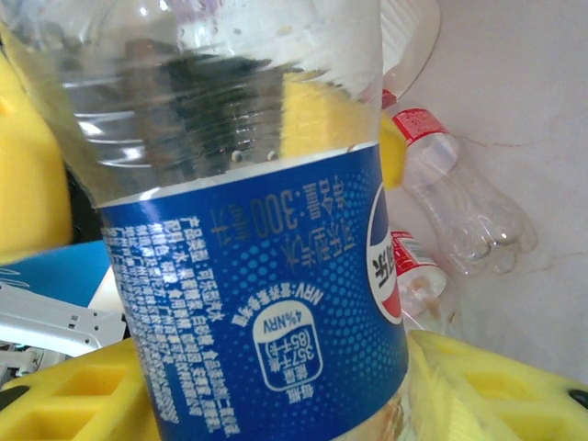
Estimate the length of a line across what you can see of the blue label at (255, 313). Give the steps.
Actual size ≈ 4.6 cm
Edge pixels: (138, 341), (395, 281)
Apparent size = sqrt((395 - 138)^2 + (341 - 281)^2) = 264 px
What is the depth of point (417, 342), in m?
0.082
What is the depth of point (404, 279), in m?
0.272
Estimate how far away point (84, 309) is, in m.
0.454
